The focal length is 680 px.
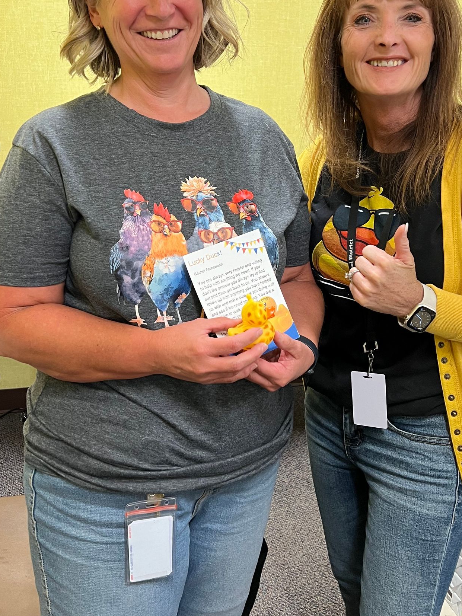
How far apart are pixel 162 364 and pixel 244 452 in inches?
8.5

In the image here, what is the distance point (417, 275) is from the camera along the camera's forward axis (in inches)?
45.8

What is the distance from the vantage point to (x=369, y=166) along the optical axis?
1.20m

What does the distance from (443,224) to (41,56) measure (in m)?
2.22

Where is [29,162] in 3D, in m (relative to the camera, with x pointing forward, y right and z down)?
(0.89, -0.27, -0.19)

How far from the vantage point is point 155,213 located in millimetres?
931

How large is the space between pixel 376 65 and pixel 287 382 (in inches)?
21.9

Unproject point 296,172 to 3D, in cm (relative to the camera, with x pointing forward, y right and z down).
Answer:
(112, 11, -23)

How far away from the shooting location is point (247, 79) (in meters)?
3.01

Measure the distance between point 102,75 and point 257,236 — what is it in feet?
1.18

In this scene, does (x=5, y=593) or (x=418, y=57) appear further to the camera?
(x=5, y=593)

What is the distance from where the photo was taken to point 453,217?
3.64 ft

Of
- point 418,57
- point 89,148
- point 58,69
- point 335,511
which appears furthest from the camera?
point 58,69

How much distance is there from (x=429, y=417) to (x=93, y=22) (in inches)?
32.6

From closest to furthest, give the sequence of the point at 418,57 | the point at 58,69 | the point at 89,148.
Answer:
the point at 89,148
the point at 418,57
the point at 58,69

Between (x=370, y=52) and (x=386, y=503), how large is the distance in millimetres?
764

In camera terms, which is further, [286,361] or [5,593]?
[5,593]

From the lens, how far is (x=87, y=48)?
1.01m

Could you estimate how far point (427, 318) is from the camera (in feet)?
3.56

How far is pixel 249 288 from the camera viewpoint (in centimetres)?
97

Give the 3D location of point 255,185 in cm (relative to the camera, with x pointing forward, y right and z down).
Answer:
(102, 4, -19)

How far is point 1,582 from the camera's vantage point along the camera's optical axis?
137cm

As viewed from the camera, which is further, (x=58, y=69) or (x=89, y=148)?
(x=58, y=69)
